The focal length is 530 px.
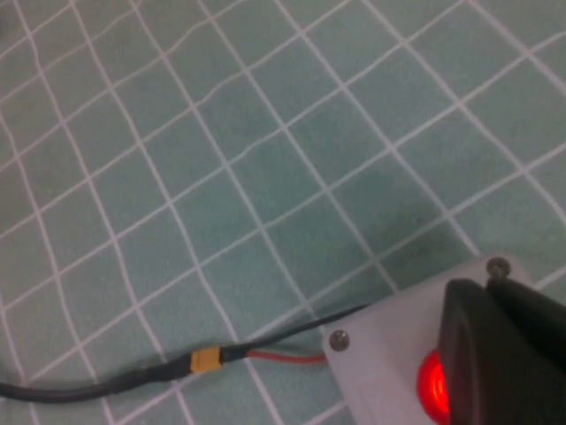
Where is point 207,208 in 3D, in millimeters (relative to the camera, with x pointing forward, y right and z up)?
(283, -36, 5)

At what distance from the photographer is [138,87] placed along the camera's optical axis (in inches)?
13.04

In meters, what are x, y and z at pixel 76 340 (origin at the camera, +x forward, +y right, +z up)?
(0.282, -0.104, -0.064)

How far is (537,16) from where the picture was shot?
10.13 inches

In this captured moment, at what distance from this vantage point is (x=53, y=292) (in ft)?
0.98

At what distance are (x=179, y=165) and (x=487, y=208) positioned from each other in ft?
0.53

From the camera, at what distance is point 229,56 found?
1.035ft

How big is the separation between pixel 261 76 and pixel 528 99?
138 millimetres

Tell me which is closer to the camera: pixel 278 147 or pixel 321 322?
pixel 321 322

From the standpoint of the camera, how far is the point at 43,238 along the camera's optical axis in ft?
1.03

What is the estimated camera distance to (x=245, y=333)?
252 mm

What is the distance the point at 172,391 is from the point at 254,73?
17.6 cm

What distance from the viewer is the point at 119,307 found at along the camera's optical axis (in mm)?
280

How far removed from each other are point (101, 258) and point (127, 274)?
21mm

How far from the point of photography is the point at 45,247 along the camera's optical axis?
312 millimetres

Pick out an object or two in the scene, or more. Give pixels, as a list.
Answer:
- glowing lamp (431, 385)

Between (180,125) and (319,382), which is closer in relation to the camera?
(319,382)
